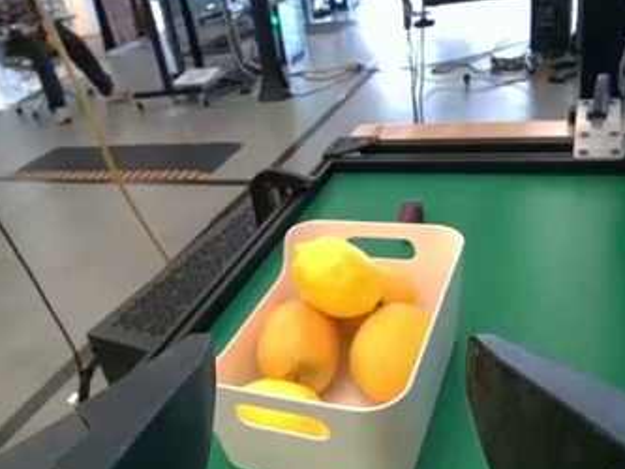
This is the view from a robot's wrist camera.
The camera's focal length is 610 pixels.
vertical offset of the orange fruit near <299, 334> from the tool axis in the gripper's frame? 12.8 centimeters down.
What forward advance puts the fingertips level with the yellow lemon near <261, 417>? 20.0 centimeters.
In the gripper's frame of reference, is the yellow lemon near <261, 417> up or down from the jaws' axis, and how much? 14.5 centimeters down.
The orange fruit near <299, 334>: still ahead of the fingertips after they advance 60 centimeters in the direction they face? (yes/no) No.
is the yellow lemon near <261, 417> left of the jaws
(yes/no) Yes.
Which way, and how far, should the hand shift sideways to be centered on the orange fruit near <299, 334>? 0.5 centimeters to the left.
